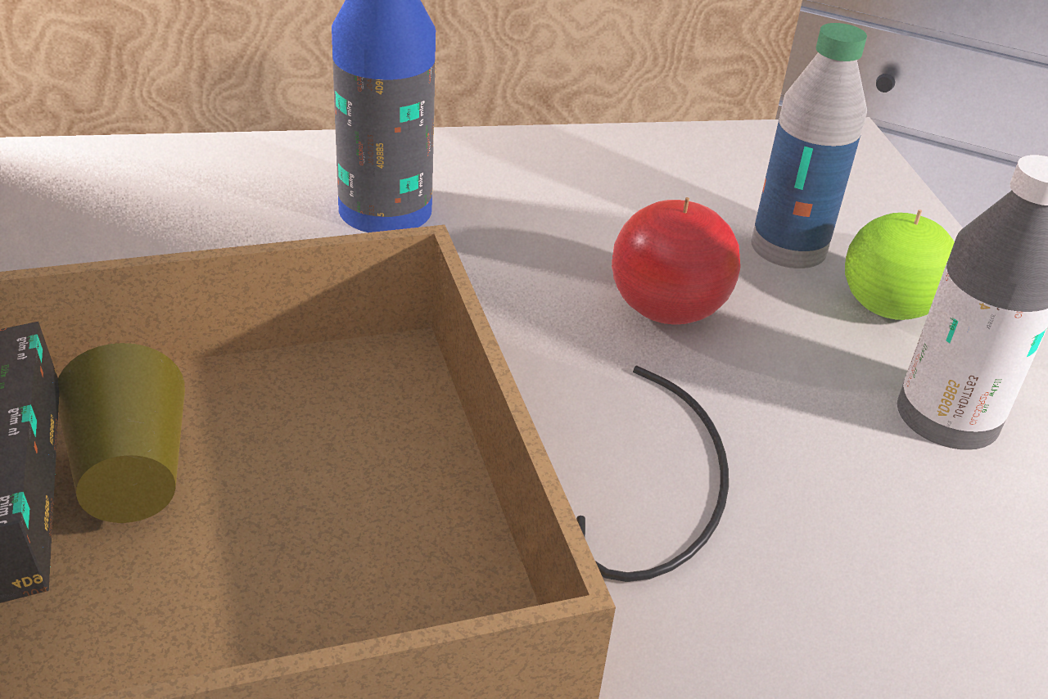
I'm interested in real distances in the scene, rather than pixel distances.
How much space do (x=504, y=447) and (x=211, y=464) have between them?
16.6cm

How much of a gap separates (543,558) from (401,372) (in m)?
0.194

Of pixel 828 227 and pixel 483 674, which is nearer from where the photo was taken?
pixel 483 674

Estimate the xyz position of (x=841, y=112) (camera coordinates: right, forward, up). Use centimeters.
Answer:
(20.8, 75.5, 15.5)

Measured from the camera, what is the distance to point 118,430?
1.861 ft

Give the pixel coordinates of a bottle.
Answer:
(983, 319)

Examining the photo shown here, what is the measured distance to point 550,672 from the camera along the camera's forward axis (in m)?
0.503

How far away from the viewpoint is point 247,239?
0.811 meters

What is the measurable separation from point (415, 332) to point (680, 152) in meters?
0.329

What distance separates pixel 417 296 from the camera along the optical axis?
72.3 cm

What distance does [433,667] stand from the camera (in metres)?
0.475

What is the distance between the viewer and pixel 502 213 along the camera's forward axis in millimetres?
860

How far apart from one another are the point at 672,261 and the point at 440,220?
0.673ft

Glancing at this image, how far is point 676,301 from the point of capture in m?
0.726

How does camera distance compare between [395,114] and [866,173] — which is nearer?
[395,114]

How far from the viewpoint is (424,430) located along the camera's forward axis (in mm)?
668

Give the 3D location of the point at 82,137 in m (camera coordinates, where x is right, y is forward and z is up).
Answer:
(-0.346, 0.904, 0.166)

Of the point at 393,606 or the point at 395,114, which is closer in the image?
the point at 393,606
